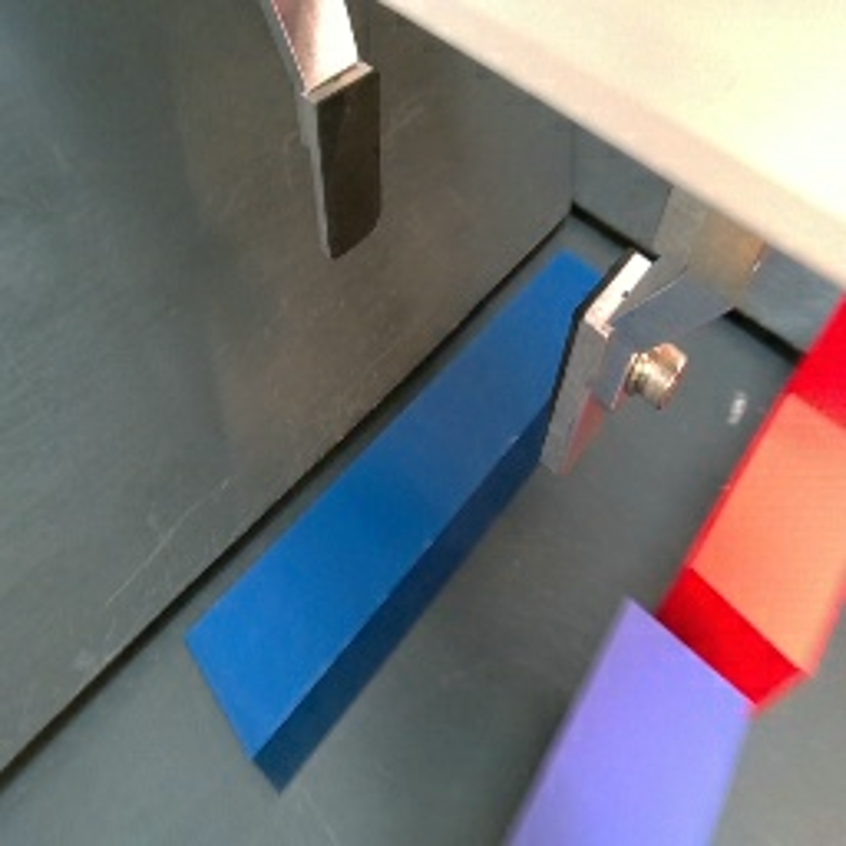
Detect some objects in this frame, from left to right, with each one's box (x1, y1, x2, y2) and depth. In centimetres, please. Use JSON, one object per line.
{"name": "blue rectangular block", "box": [188, 258, 598, 787], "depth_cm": 15.8}
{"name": "purple block", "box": [509, 601, 750, 846], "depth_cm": 11.2}
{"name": "red block", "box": [658, 307, 846, 707], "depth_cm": 12.9}

